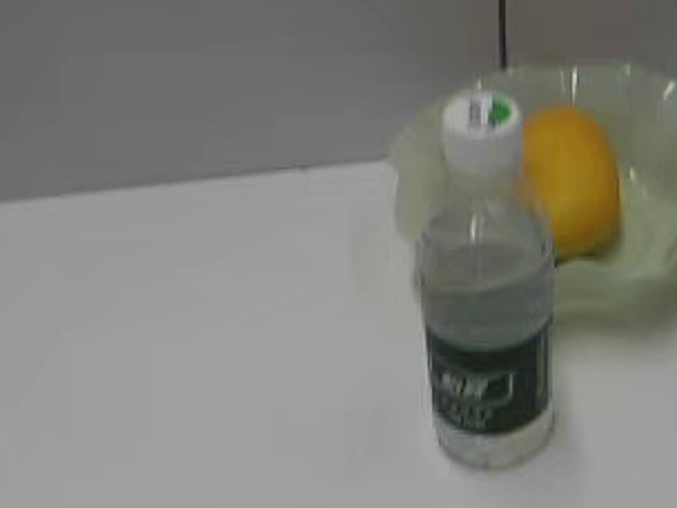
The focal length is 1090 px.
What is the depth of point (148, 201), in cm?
70.8
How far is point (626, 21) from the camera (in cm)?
68.1
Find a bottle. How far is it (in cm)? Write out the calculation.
Location: (484, 250)
Edges: (419, 279), (553, 279)
Size in the image = 553 - 419 = 134 px
True size ≈ 5.8 cm
Distance = focal length * true size / size in the image = 1090 * 5.8 / 134 = 47.2 cm
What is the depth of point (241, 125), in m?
0.698
